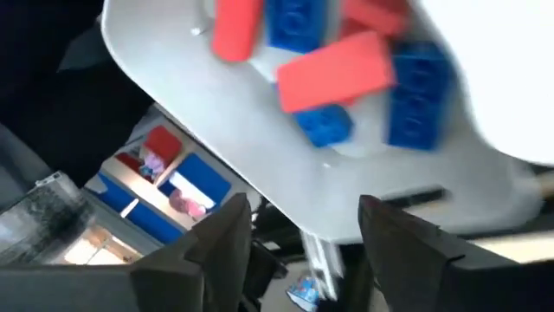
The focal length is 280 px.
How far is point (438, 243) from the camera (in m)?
0.07
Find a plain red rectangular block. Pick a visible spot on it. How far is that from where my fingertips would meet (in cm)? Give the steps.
Where the fingertips would meet: pixel (309, 206), depth ≈ 10.9 cm
Plain red rectangular block: pixel (382, 14), depth ≈ 14.7 cm
Ahead = object depth − fingertip depth = 14.7 − 10.9 = 3.8 cm
Right of the fingertips ≈ 4.2 cm
Down from the fingertips ≈ -9.4 cm
Straight-line distance = √(ahead² + right² + down²) = √(3.8² + 4.2² + (-9.4)²) = 11.0 cm
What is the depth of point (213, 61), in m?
0.20
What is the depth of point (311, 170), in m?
0.23
